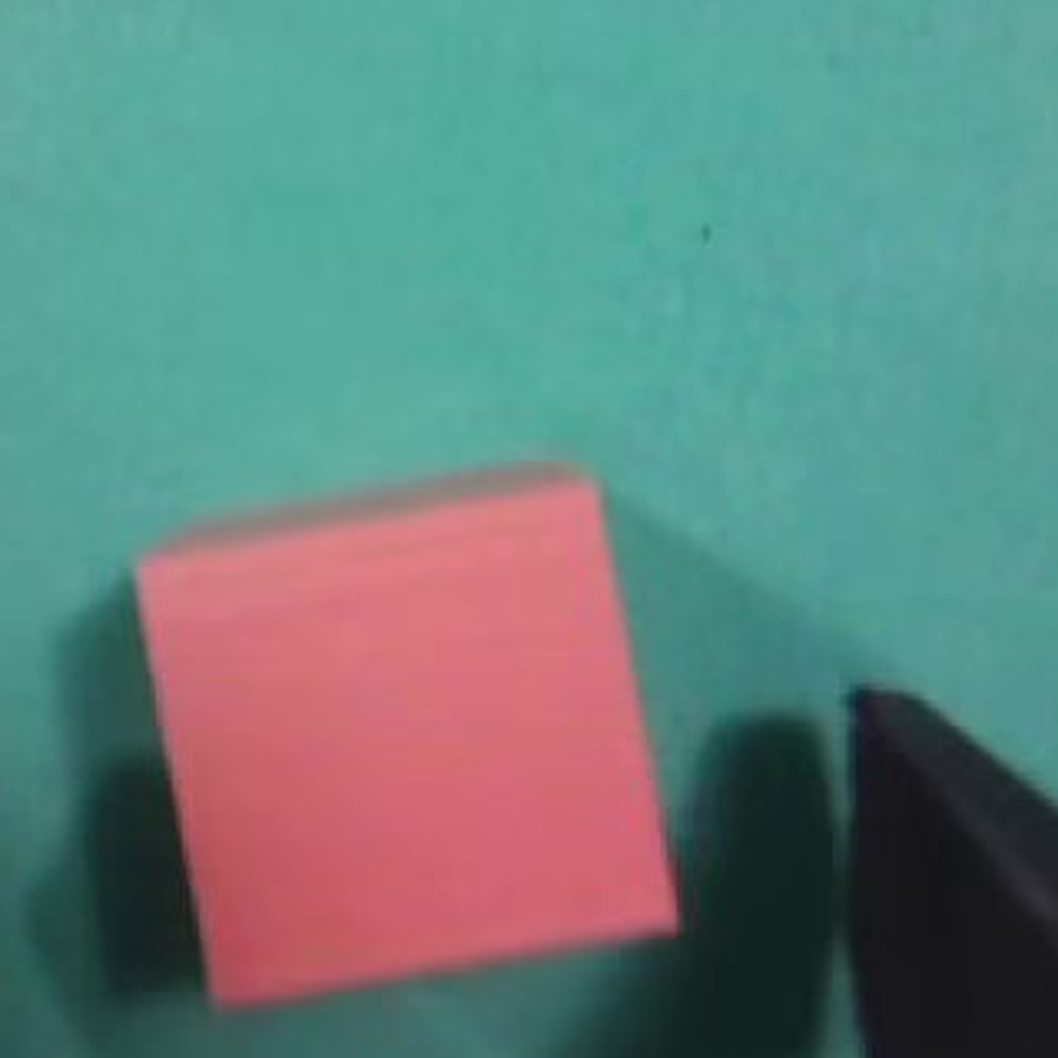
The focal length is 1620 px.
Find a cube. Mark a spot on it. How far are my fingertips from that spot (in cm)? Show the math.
Where the fingertips would meet: at (399, 689), depth ≈ 12.1 cm
Cube: at (399, 731), depth ≈ 11.0 cm
Forward = object depth - fingertip depth = 11.0 - 12.1 = -1.1 cm
Right of the fingertips ≈ 0.0 cm
Down from the fingertips ≈ 0.0 cm
Straight-line distance = sqrt(forward^2 + right^2 + down^2) = sqrt((-1.1)^2 + 0.0^2 + 0.0^2) = 1.1 cm
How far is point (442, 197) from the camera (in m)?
0.137
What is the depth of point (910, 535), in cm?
13.7
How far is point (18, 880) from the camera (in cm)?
13.8
